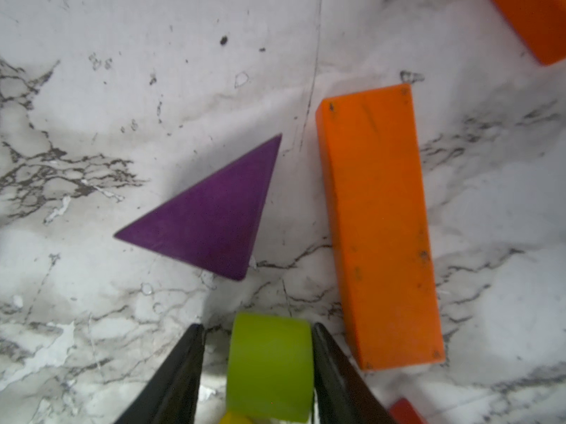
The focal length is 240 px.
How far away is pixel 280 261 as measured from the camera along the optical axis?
9.6cm

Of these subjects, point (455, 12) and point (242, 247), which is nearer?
point (242, 247)

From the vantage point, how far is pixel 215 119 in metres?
0.090

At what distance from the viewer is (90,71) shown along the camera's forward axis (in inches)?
3.40

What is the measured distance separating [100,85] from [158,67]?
0.082 feet

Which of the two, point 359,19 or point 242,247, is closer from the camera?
point 242,247

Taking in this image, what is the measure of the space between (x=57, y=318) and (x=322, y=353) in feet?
0.365

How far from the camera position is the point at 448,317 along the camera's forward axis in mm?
101

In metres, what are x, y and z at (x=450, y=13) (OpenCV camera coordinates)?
(0.060, -0.067, 0.092)

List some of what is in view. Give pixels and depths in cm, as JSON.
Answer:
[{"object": "orange bar", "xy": [381, 227], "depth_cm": 8.3}, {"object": "green stub", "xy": [271, 367], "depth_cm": 7.9}, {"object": "bench", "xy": [73, 110], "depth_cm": 8.7}, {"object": "purple triangle", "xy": [212, 216], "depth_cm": 6.5}]

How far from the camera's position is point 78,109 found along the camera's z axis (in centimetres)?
8.7

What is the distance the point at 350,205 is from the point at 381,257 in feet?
0.063

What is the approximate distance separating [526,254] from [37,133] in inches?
7.80

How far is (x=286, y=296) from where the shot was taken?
98 millimetres

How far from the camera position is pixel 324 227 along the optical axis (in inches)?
3.79

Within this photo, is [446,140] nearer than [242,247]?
No

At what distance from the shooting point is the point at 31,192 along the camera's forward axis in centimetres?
8.9

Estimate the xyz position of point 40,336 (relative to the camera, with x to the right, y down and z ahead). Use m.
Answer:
(-0.107, 0.051, 0.094)
